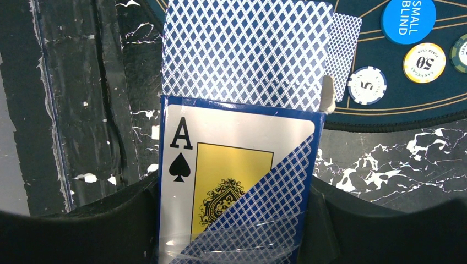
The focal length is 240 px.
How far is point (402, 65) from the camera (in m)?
0.244
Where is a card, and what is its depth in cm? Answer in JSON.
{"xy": [227, 140], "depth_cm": 9.5}
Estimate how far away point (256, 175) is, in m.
0.096
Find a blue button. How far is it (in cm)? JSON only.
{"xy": [409, 16], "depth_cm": 23.5}
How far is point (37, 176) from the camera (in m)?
0.293
